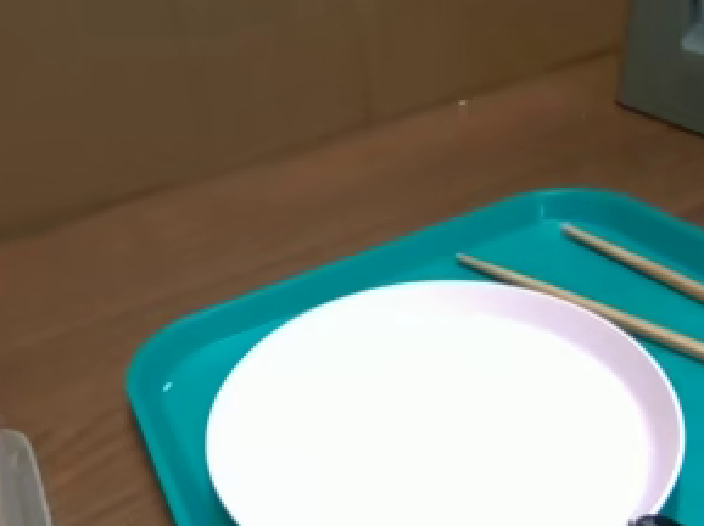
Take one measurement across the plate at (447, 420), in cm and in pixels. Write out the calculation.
True span ≈ 17.9 cm
Opposite edges: (205, 446), (683, 446)
Span in the image = 683 - 205 = 478 px
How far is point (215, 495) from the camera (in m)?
0.332
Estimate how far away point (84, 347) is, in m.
0.456
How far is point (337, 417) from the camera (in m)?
0.355
